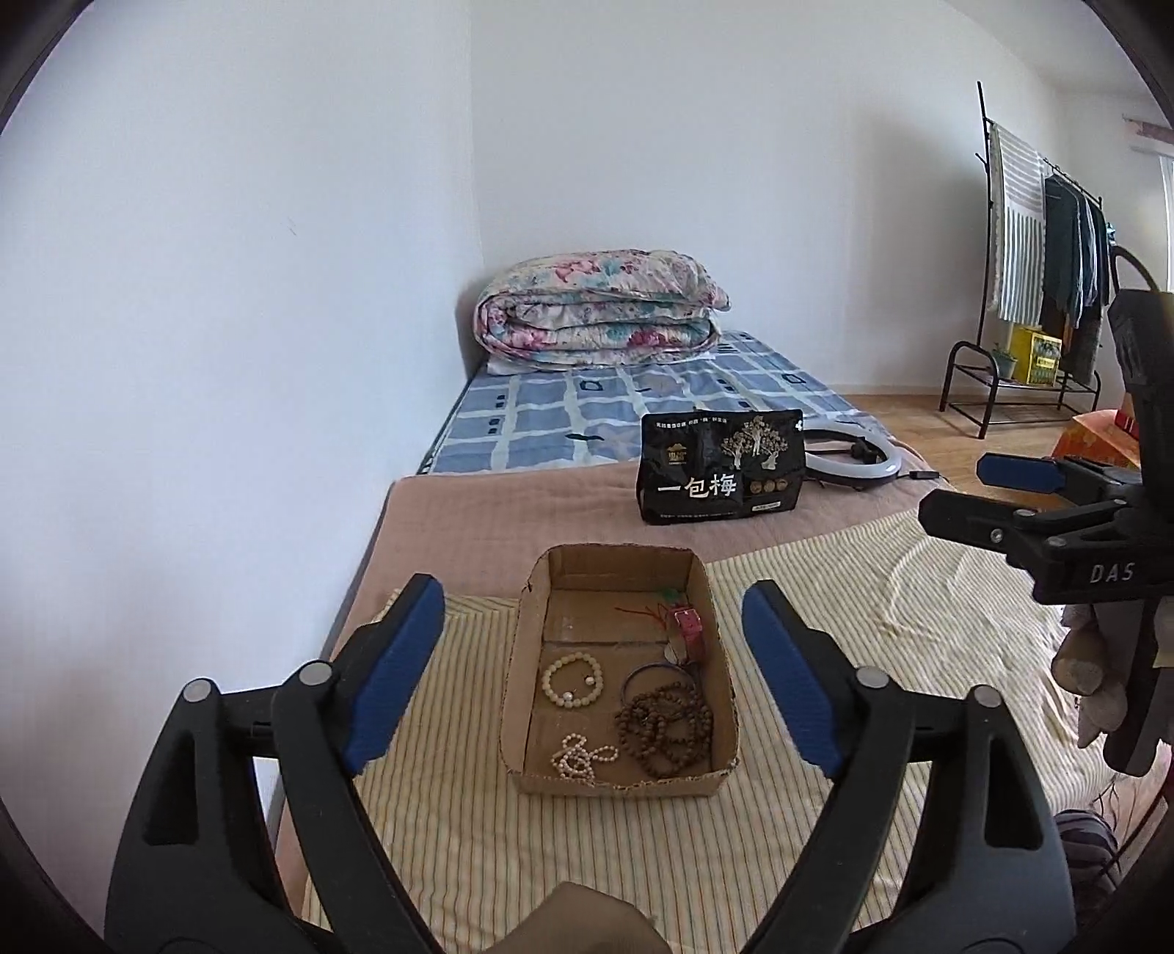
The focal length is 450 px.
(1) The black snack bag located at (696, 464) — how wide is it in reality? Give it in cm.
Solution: About 14.7 centimetres
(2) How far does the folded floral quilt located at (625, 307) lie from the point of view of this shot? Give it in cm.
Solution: About 123.4 centimetres
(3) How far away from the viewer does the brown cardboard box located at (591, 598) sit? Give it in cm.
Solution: About 48.2 centimetres
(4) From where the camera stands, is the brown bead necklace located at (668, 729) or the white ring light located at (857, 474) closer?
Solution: The brown bead necklace
